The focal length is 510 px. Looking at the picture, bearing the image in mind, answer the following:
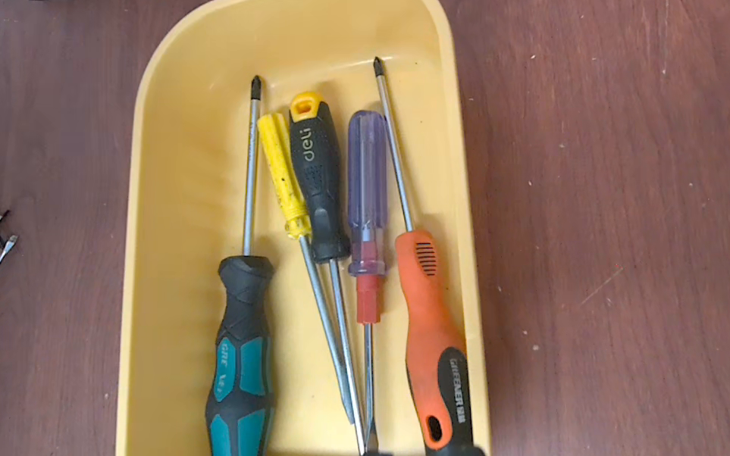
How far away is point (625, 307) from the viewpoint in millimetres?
227

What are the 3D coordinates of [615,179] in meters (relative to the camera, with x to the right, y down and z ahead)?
(0.124, -0.022, 0.236)

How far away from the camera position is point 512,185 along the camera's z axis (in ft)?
0.832

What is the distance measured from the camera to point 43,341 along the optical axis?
1.179ft

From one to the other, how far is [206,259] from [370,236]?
0.095 m

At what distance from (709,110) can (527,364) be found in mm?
144

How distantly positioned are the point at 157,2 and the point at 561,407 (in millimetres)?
353

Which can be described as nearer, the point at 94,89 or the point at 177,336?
the point at 177,336

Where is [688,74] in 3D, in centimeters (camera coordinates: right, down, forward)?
(16.0, -7.1, 22.9)

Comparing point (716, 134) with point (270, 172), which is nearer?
point (716, 134)

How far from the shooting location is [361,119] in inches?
10.61

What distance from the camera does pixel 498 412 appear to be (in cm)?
24.2

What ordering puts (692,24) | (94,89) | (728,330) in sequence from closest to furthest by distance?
1. (728,330)
2. (692,24)
3. (94,89)

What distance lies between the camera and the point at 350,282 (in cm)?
27.5

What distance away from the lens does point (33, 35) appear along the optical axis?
41.1 cm

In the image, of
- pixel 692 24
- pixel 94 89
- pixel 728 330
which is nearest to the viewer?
pixel 728 330

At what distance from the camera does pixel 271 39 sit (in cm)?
28.2

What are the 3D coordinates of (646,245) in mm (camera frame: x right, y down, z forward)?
(134, 7, 227)

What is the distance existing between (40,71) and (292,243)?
9.94 inches

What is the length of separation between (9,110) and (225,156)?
20.6 centimetres

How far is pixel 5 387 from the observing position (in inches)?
14.40

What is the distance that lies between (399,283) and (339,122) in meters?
0.093
